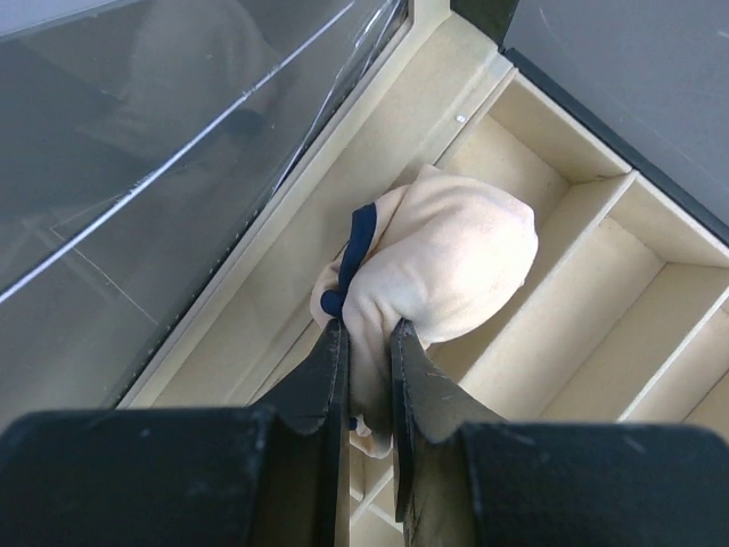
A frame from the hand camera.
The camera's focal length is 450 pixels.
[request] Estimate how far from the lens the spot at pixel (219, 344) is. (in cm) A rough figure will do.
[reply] 16 cm
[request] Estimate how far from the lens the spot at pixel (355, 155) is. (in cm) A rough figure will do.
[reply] 16 cm
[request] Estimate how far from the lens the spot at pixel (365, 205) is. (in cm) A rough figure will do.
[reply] 16 cm
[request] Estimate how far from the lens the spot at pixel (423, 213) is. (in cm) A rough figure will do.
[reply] 14 cm
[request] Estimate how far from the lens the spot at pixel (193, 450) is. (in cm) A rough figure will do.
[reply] 3 cm
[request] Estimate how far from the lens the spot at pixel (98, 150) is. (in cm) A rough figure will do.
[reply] 20 cm
